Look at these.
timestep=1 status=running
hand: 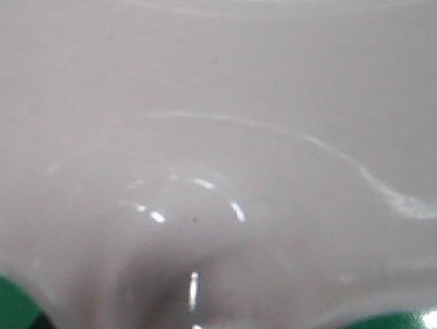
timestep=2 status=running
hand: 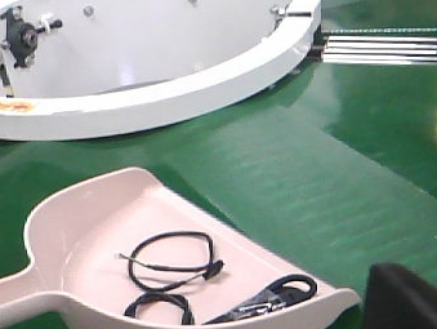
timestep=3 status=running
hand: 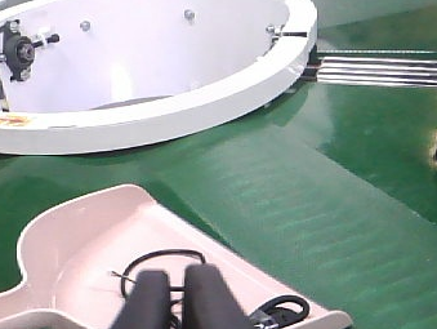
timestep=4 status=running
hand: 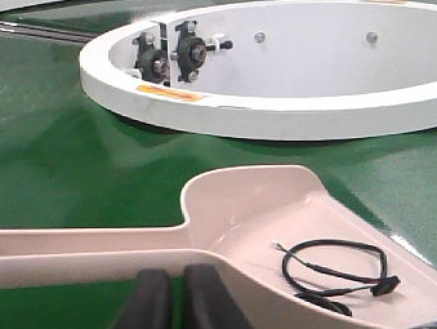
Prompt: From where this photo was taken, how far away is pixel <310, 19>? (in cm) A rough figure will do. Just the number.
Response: 117

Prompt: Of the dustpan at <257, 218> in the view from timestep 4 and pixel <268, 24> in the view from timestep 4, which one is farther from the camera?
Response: pixel <268, 24> in the view from timestep 4

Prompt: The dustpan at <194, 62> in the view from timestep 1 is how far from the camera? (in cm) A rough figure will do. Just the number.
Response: 12

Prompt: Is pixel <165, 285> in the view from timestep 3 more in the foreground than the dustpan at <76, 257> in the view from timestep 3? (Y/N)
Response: Y

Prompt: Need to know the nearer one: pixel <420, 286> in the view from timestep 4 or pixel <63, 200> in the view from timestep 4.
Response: pixel <420, 286> in the view from timestep 4

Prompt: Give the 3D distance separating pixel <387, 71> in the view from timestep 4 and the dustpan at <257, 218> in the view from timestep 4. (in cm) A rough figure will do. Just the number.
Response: 73

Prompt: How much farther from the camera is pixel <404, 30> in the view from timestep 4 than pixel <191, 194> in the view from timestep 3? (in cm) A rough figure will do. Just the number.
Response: 51

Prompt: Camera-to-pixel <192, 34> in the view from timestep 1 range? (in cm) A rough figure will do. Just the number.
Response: 11

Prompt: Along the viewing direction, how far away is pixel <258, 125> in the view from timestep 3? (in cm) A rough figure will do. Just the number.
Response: 70

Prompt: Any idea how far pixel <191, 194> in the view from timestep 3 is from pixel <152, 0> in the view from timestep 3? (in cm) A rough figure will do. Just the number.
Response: 69

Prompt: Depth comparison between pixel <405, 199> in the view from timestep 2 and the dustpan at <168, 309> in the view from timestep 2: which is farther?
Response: pixel <405, 199> in the view from timestep 2

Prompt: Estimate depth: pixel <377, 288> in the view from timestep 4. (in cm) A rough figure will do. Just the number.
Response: 40

